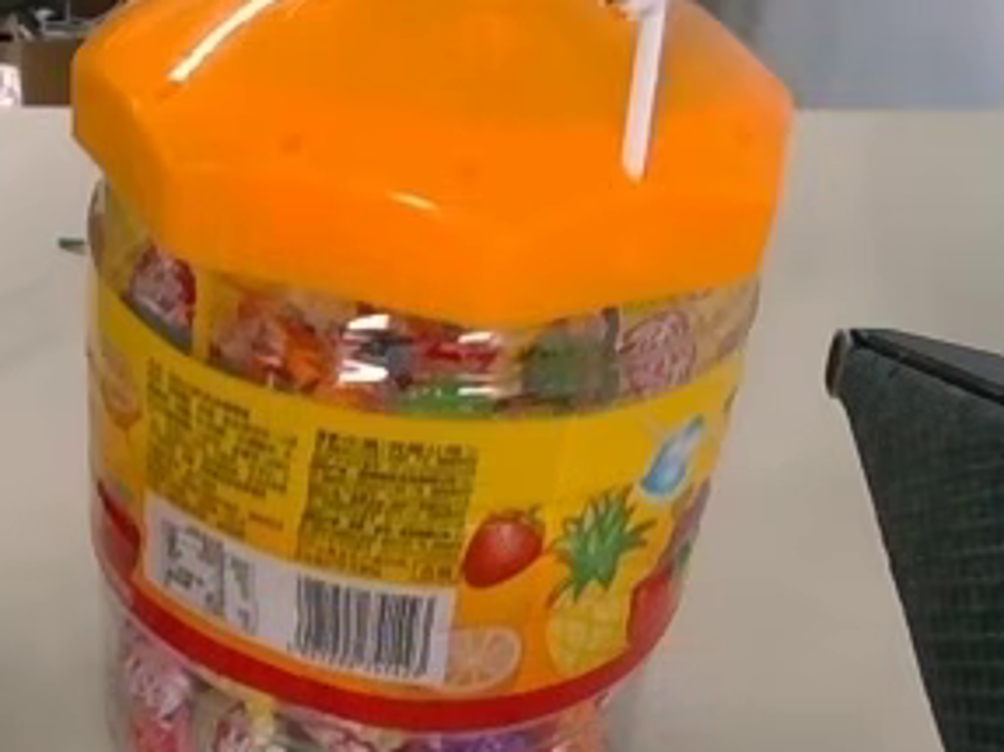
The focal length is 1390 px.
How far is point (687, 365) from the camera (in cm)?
23.4
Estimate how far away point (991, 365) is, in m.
0.089
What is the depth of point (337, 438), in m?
0.224
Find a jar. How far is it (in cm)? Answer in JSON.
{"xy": [421, 407], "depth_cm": 22.0}
